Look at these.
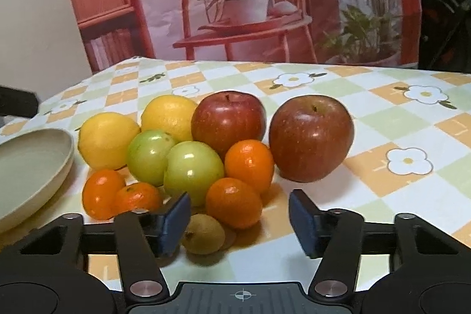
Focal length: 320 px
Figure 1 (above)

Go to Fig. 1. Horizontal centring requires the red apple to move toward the left.
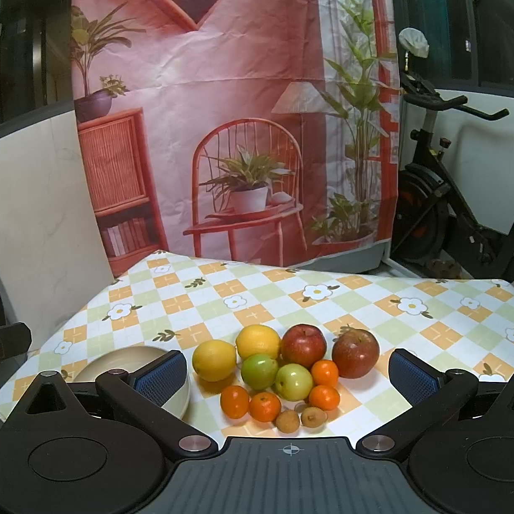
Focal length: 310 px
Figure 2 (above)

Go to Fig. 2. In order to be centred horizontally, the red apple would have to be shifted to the left.
